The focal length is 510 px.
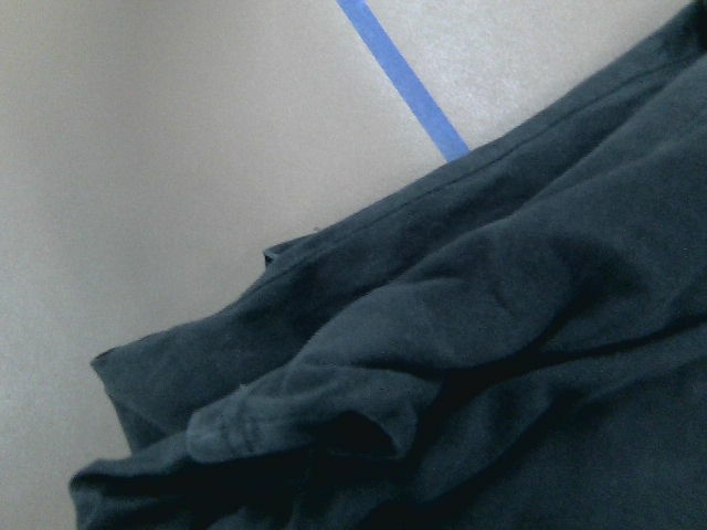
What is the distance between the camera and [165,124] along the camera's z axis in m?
0.239

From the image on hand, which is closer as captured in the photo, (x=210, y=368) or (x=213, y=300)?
(x=210, y=368)

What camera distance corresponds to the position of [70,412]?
218 millimetres

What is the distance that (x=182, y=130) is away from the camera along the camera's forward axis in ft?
0.774

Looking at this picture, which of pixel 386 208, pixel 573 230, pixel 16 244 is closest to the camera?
pixel 573 230

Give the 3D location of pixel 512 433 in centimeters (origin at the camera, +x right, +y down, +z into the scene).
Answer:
(4.8, 5.2, 15.5)

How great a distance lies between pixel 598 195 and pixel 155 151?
0.189 metres

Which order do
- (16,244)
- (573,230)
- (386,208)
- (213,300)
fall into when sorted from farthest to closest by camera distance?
(16,244) → (213,300) → (386,208) → (573,230)

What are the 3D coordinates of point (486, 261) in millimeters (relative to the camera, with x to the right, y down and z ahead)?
(38, -1, 148)

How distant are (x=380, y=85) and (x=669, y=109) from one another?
10.9 centimetres

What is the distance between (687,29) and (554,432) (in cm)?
14.8

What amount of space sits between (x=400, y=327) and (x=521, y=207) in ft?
0.189

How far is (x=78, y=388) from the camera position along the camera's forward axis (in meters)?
0.220

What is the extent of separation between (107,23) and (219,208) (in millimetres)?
126

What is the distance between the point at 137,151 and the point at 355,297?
5.50 inches

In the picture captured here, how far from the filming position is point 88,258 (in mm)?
233

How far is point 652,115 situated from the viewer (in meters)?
0.159

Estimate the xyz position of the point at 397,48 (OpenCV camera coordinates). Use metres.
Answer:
(0.018, -0.093, 0.220)

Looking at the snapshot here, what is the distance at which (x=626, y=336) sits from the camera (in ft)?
0.498

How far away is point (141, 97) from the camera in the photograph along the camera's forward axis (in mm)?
246

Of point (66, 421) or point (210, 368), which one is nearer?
point (210, 368)

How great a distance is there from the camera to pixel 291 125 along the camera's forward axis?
0.734ft
